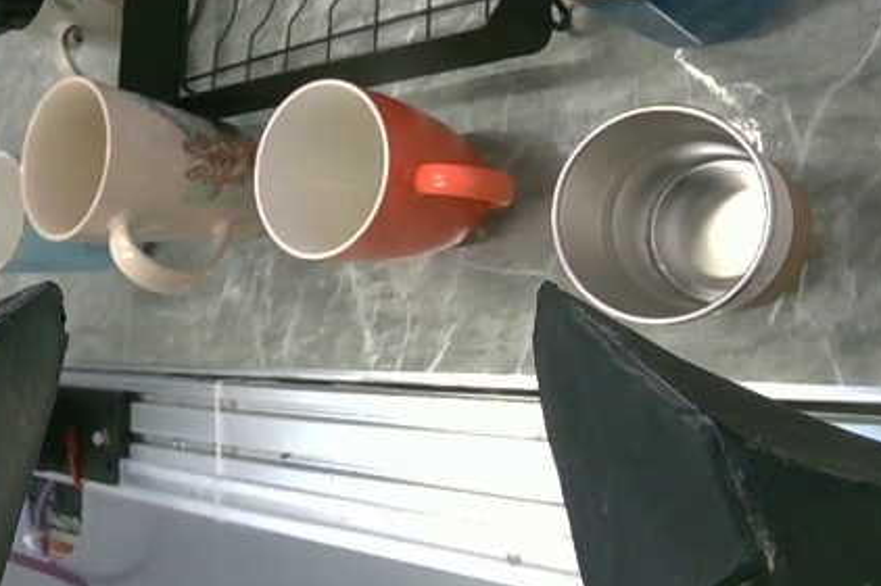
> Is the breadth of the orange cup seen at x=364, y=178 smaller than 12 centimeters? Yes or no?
yes
